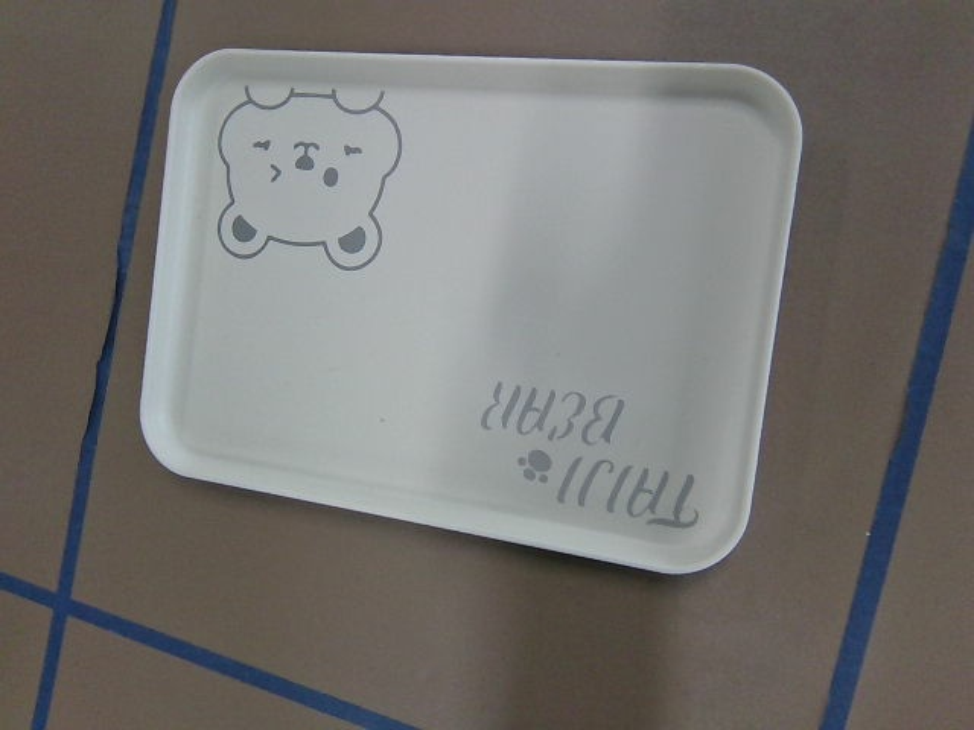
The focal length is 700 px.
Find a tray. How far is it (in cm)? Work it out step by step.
Position in the image: (464, 292)
Opposite edges: (157, 251), (773, 328)
Span in pixels = √((773 - 157)² + (328 - 251)²) = 621 px
Real span ≈ 30.8 cm
Depth = focal length · real span / span in pixels = 700 · 30.8 / 621 = 34.7 cm
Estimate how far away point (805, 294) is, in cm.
30.3
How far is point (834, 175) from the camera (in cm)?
30.0
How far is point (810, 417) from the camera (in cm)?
30.4
